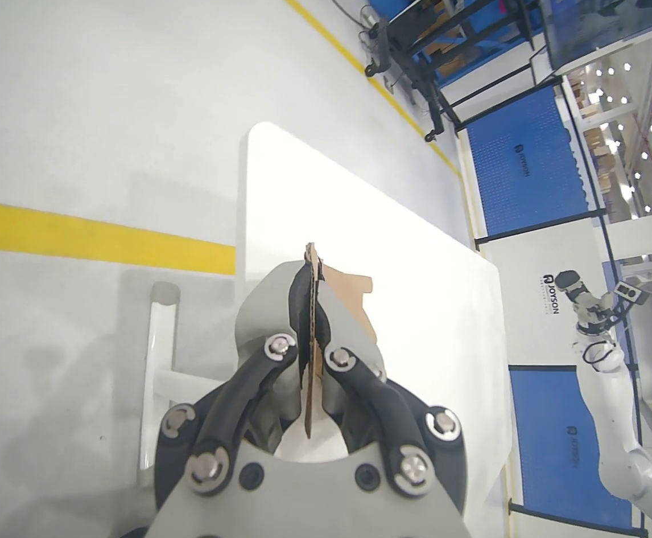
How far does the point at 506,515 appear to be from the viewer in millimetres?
2489

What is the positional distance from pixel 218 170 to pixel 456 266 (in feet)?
2.596

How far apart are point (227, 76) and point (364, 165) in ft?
2.930

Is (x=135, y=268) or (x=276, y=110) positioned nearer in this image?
(x=135, y=268)

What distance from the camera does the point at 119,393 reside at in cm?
57.9

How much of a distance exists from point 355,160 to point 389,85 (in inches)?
42.68

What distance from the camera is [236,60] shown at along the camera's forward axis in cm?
108.5

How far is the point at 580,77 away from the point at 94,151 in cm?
416.0

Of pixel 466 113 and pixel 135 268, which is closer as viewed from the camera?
pixel 135 268

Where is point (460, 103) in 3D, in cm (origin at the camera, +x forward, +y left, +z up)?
(313.9, -151.4, 186.3)

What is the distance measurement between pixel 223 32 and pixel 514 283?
3.340m

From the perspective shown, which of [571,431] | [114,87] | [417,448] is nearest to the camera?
[417,448]

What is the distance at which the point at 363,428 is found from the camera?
0.248 ft

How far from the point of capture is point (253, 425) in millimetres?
72

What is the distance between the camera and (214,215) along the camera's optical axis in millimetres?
872

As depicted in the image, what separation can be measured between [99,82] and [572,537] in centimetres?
457.2

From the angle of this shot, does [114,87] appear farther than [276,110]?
No

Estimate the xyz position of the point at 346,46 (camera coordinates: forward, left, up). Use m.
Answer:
(1.816, -0.134, 1.462)

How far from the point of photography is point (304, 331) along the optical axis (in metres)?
0.110

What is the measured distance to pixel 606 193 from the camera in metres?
2.671

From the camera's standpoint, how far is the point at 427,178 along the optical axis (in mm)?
2464

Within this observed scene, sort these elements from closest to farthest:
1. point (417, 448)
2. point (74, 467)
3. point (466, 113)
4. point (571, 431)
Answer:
point (417, 448) < point (74, 467) < point (571, 431) < point (466, 113)

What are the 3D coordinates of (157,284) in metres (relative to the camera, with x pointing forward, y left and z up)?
(0.696, 0.448, -0.040)
